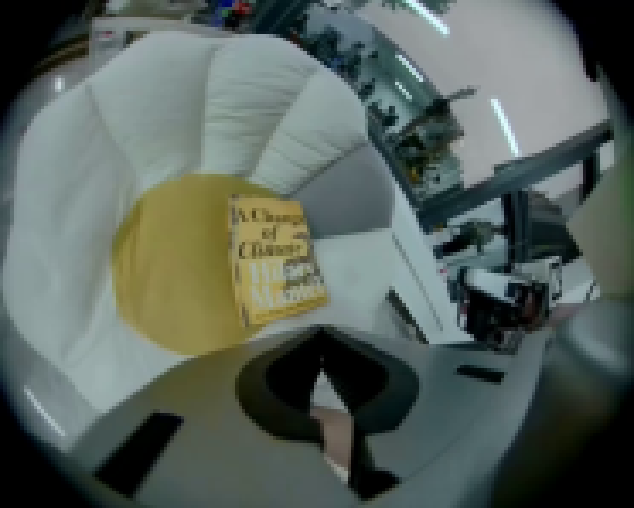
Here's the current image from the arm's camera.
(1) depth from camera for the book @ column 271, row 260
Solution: ~24.7 cm
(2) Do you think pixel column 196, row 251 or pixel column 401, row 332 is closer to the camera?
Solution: Pixel column 196, row 251
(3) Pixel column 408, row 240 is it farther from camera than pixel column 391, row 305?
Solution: No
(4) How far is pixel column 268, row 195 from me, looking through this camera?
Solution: ~34.6 cm
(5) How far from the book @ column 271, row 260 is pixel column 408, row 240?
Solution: ~67.0 cm
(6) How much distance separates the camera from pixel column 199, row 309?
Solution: ~18.7 cm
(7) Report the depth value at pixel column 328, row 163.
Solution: ~35.5 cm
